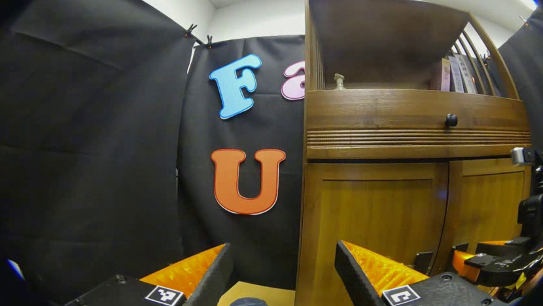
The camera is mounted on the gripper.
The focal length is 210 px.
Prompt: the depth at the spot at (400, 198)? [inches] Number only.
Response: 11.6

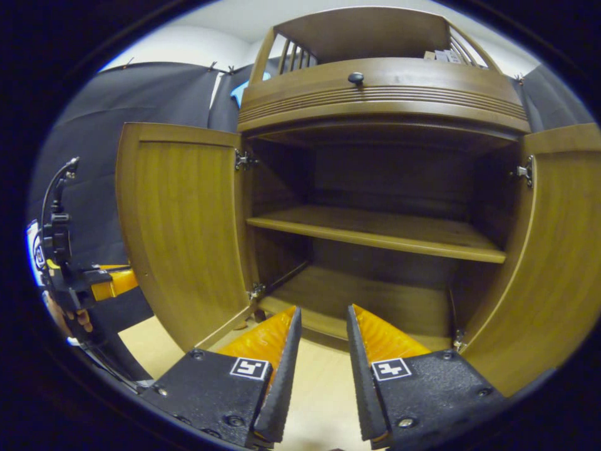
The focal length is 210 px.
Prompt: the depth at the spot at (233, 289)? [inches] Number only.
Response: 17.2

